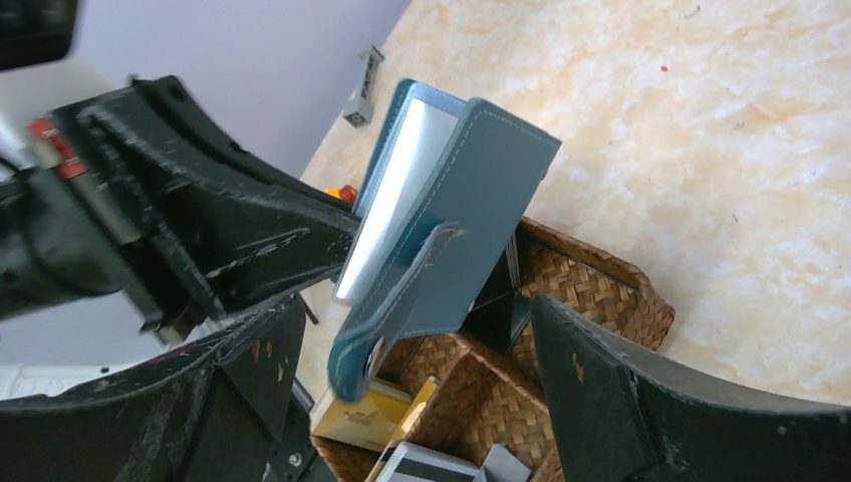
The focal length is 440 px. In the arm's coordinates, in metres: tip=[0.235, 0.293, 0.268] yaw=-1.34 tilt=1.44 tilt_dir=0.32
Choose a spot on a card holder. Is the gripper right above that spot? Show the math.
Card holder: pixel (462, 216)
Where the gripper would land: (414, 303)
Gap right in the picture ≈ 0.018 m
Gap up in the picture ≈ 0.033 m
Picture right, in the arm's axes = (cos(yaw), sin(yaw)) = (cos(-1.34), sin(-1.34)) = (0.229, -0.973)
Picture up, in the arm's axes = (-sin(yaw), cos(yaw)) = (0.973, 0.229)
Move = gap right × picture right + gap up × picture up = 0.018 × (0.229, -0.973) + 0.033 × (0.973, 0.229) = (0.036, -0.010) m
New position = tip + move = (0.235, 0.293) + (0.036, -0.010) = (0.271, 0.283) m
Distance to move = √(0.036² + (-0.010)²) = 0.037 m
Lined up (within 0.02 m)? 0.037 ≥ 0.02, so no
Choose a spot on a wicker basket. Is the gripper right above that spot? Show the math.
Wicker basket: pixel (486, 411)
Where the gripper would land: (414, 303)
Gap right in the picture ≈ -0.101 m, ignoring height (the point only appears right of the landing spot because of the viewpoint)
Gap up in the picture ≈ 0.011 m, ignoring height (the point only appears below the landing spot because of the viewpoint)
Picture right, in the arm's axes = (cos(yaw), sin(yaw)) = (cos(-1.34), sin(-1.34)) = (0.229, -0.973)
Picture up, in the arm's axes = (-sin(yaw), cos(yaw)) = (0.973, 0.229)
Move = gap right × picture right + gap up × picture up = -0.101 × (0.229, -0.973) + 0.011 × (0.973, 0.229) = (-0.012, 0.101) m
New position = tip + move = (0.235, 0.293) + (-0.012, 0.101) = (0.223, 0.394) m
Distance to move = √((-0.012)² + 0.101²) = 0.102 m
Lined up (within 0.02 m)? 0.102 ≥ 0.02, so no
